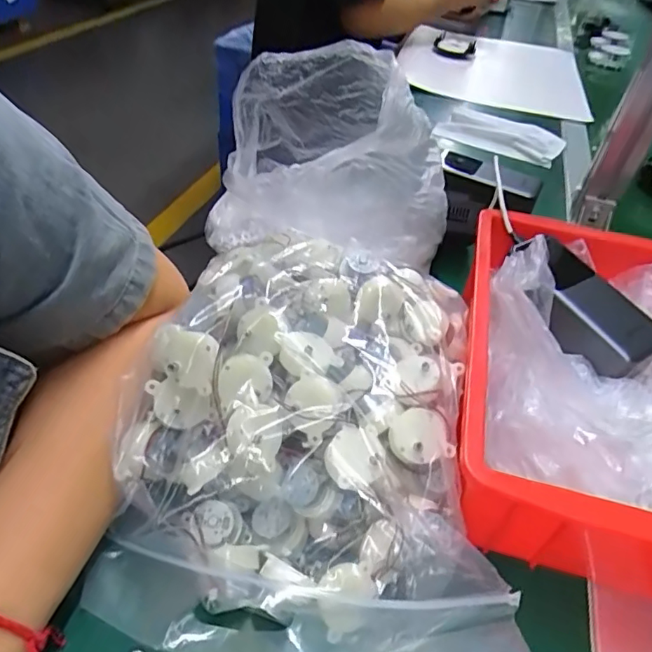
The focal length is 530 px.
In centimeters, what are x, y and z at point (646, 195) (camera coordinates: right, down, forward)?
(43.1, -17.5, 70.7)

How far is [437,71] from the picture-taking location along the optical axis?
1.02m

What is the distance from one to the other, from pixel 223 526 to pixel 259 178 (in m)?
0.30

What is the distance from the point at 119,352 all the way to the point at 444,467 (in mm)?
206

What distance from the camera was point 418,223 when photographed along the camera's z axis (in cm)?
46.4

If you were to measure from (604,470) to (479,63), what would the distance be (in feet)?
3.60

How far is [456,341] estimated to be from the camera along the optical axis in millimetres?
392

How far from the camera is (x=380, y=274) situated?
1.230ft

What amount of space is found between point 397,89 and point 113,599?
1.219ft

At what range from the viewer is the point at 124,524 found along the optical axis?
1.031 ft

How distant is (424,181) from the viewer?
429 millimetres

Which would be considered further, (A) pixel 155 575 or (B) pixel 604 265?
(B) pixel 604 265

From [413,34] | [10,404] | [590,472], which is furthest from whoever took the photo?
[413,34]

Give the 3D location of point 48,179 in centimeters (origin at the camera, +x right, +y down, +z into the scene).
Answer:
(-13.7, -7.2, 26.0)

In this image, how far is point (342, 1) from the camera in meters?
1.05

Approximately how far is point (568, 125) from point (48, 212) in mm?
862

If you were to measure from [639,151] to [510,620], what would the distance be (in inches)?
22.17

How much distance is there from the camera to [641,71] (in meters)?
0.64

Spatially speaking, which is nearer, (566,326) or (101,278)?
(101,278)

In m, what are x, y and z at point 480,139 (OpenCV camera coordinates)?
(0.230, -0.278, 0.782)

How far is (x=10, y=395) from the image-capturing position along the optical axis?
269 millimetres

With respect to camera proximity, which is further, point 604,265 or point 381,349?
point 604,265

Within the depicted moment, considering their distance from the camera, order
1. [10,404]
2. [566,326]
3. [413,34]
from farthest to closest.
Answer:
[413,34] > [566,326] > [10,404]
